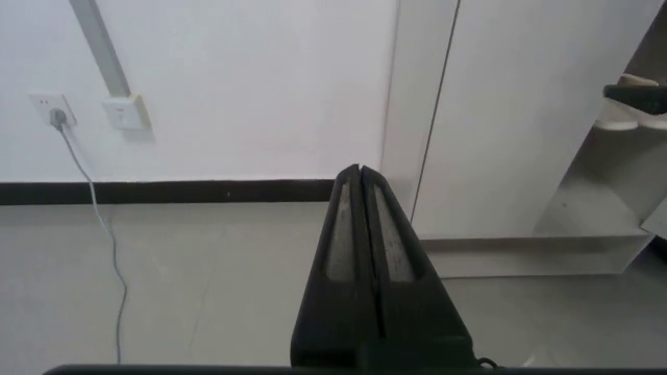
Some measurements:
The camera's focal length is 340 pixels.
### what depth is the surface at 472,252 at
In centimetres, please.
about 73.9 cm

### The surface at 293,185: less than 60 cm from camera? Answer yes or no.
no

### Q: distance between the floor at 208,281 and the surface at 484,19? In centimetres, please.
about 65.5 cm

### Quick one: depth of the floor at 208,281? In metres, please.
about 0.699 m

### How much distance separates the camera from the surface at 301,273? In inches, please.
about 28.0 in

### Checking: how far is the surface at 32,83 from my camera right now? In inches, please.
about 26.0 in

